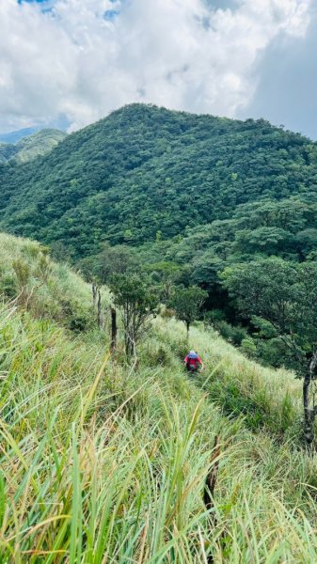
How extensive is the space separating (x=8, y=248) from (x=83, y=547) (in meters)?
8.45

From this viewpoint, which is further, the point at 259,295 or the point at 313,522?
the point at 259,295

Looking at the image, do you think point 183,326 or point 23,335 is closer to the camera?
point 23,335

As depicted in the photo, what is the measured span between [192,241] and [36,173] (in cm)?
5368

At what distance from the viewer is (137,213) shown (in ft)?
190

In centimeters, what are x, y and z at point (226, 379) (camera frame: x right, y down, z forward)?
(139, 200, 612)

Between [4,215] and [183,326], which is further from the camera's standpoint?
[4,215]

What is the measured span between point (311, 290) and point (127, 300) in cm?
362

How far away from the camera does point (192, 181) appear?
2505 inches

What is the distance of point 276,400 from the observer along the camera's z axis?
17.1ft

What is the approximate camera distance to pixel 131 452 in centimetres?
169

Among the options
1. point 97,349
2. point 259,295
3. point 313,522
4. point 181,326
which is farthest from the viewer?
point 181,326

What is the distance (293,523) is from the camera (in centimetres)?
127

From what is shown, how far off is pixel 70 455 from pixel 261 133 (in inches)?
3286

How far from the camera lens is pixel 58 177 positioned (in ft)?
231

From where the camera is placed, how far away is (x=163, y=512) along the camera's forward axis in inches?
42.9

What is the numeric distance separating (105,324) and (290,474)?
190 inches

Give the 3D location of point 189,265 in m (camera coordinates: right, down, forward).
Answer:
(3.83, -2.03, 36.81)

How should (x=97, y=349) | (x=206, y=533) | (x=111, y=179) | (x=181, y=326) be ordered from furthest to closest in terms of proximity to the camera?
(x=111, y=179)
(x=181, y=326)
(x=97, y=349)
(x=206, y=533)

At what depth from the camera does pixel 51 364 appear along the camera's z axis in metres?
2.42

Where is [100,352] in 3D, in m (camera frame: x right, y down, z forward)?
(-0.73, 0.89, 3.75)

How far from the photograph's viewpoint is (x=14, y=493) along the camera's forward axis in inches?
38.4

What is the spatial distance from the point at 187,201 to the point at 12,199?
3984 cm
